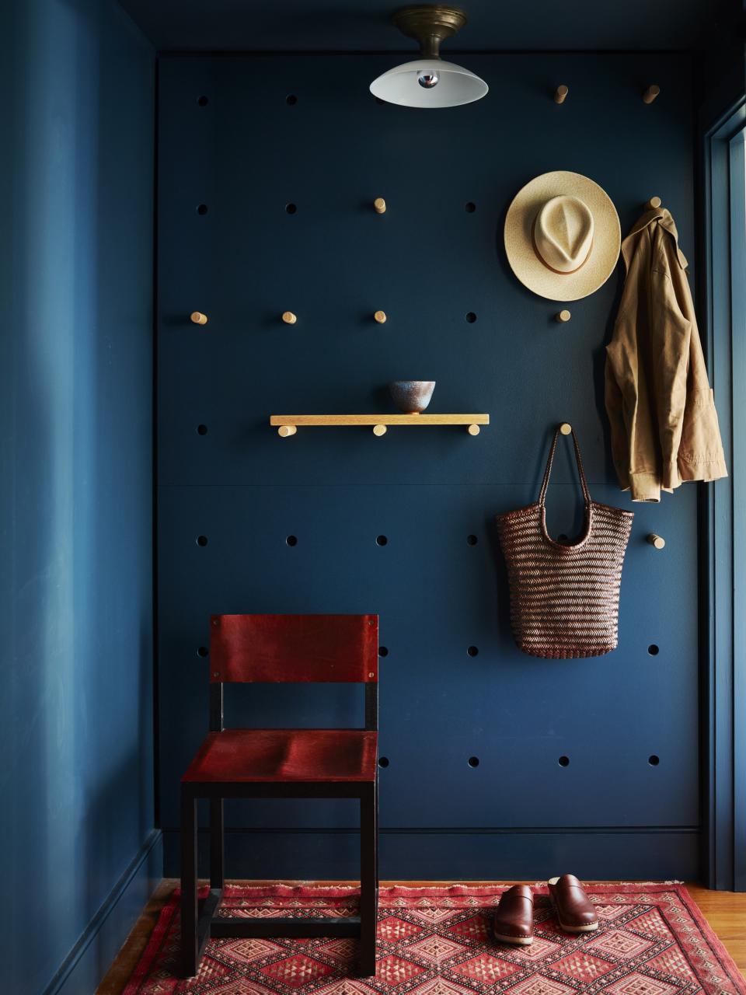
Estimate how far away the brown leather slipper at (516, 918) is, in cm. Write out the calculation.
Edges: (516, 884), (516, 945)
Physical size across the view ≈ 15.1 cm
Size in the image = 945 - 884 = 61 px
Focal length ≈ 890 px
Distance = focal length * physical size / size in the image = 890 * 15.1 / 61 = 220.3 cm
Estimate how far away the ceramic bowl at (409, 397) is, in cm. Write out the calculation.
Edges: (389, 390), (434, 390)
Physical size across the view ≈ 12.0 cm
Size in the image = 434 - 389 = 45 px
Distance = focal length * physical size / size in the image = 890 * 12.0 / 45 = 237.3 cm
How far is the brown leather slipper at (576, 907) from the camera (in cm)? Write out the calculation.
Edges: (563, 875), (583, 933)
Physical size across the view ≈ 15.5 cm
Size in the image = sqrt((583 - 563)^2 + (933 - 875)^2) = 61 px
Distance = focal length * physical size / size in the image = 890 * 15.5 / 61 = 226.1 cm
